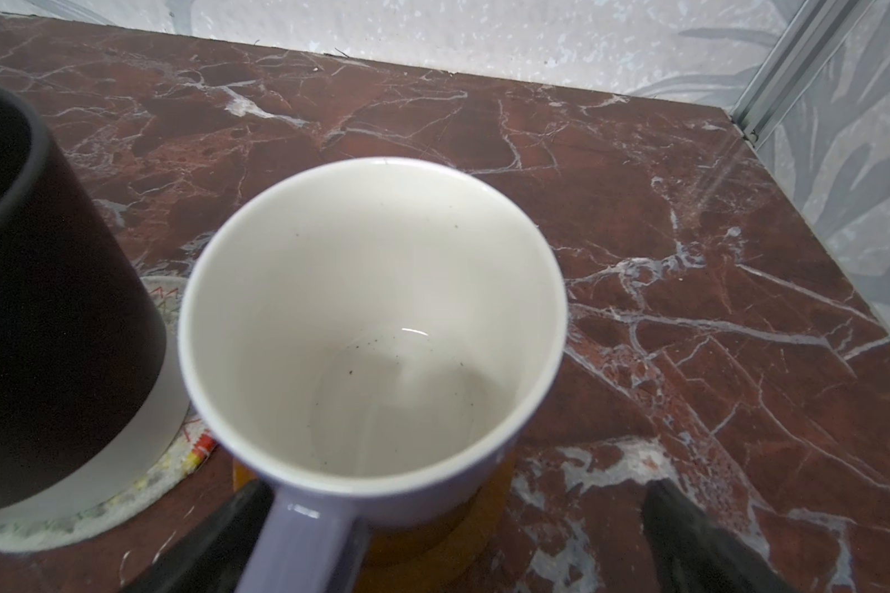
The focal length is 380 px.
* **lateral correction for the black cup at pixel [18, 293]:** 8.7 cm left
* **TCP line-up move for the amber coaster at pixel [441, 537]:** 0.2 cm left, 4.6 cm down
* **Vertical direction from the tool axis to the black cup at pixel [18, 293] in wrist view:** up
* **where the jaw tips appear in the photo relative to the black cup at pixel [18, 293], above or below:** below
